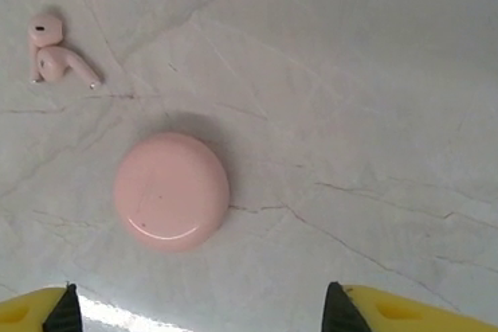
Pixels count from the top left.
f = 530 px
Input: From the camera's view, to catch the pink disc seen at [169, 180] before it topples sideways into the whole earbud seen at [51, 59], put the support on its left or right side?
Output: left
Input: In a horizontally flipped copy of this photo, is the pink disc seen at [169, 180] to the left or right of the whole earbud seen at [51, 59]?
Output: left
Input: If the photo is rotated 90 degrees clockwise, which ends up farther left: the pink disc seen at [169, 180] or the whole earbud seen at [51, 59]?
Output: the pink disc
